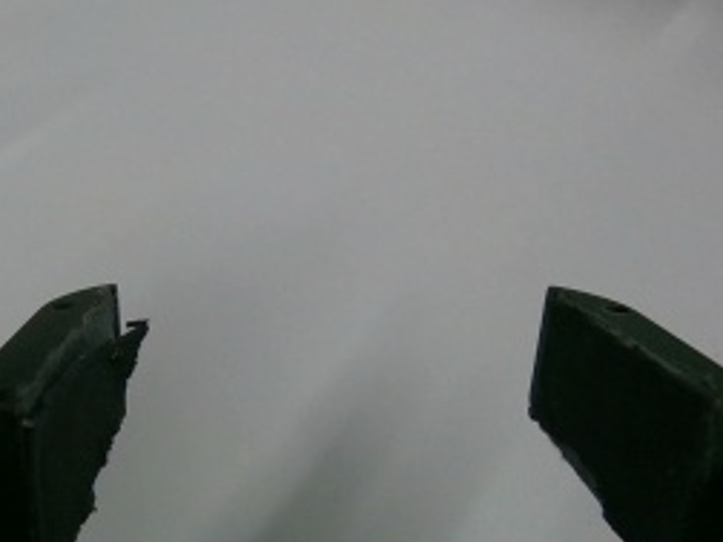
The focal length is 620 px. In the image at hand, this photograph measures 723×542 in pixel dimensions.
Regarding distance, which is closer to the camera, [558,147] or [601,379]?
[601,379]

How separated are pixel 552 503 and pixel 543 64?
0.190 metres

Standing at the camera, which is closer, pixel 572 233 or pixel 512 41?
pixel 572 233

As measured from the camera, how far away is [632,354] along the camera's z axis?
84 mm

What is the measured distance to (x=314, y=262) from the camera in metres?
0.198

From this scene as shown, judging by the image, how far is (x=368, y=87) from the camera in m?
0.253

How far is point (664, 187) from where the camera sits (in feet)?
0.815

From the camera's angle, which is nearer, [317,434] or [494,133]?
[317,434]

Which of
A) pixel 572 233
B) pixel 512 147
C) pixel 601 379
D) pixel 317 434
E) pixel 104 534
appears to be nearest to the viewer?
pixel 601 379

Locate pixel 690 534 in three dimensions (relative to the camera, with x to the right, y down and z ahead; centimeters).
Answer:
(3.7, 3.0, 7.6)

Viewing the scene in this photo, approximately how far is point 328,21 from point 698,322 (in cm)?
18.5

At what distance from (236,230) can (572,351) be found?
0.422ft

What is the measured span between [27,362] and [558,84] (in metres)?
0.255

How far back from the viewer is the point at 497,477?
6.66 inches

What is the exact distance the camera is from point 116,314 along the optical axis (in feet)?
0.316

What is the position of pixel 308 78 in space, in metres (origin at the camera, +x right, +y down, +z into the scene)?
(-0.022, -0.077, 0.250)

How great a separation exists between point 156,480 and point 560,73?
0.764 feet

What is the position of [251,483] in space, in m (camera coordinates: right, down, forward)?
(-0.028, 0.054, 0.154)

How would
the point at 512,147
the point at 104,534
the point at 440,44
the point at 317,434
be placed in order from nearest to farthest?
1. the point at 104,534
2. the point at 317,434
3. the point at 512,147
4. the point at 440,44

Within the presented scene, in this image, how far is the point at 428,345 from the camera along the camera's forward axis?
0.189 meters

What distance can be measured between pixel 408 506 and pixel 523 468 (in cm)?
3.4

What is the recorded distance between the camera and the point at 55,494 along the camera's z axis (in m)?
0.068

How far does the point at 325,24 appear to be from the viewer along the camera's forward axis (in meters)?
0.273
